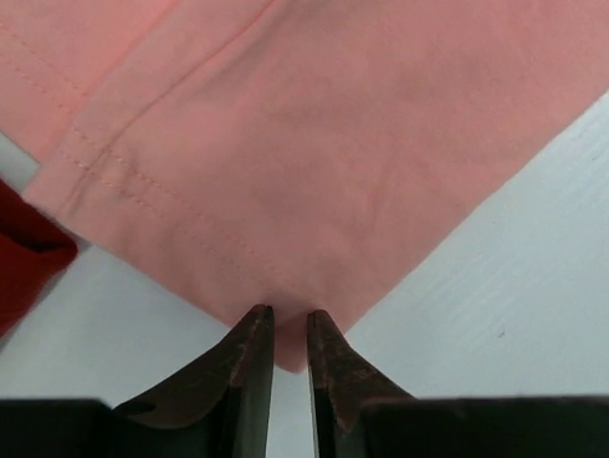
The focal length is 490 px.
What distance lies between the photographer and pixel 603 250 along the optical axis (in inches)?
5.99

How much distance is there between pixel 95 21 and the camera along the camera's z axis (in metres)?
0.129

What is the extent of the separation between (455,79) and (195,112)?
0.070m

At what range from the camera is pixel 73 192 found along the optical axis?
133mm

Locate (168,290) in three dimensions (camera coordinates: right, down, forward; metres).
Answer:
(-0.043, 0.020, 0.154)

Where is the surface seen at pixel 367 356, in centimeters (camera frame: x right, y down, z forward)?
(2.1, 4.3, 16.2)

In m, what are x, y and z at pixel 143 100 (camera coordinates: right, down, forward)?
(-0.043, -0.034, 0.132)

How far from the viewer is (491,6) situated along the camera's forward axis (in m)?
0.126

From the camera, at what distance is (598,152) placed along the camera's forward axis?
143 mm

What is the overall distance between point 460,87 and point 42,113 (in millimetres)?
114

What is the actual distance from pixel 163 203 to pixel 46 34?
0.172 feet

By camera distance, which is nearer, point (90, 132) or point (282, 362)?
point (90, 132)

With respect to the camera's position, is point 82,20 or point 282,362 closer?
point 82,20

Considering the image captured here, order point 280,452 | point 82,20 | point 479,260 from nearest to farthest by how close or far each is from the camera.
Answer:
point 82,20, point 479,260, point 280,452

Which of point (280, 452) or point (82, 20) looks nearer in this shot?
point (82, 20)

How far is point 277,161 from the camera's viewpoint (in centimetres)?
13.8

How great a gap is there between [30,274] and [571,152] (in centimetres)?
15.6

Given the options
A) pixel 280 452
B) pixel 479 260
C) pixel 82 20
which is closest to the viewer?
pixel 82 20

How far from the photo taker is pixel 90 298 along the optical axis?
155 millimetres

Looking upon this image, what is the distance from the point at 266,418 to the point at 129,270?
6.4 cm

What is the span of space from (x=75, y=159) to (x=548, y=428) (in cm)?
13.0

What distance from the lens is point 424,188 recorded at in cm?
14.2

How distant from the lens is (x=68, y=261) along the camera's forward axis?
0.141 metres
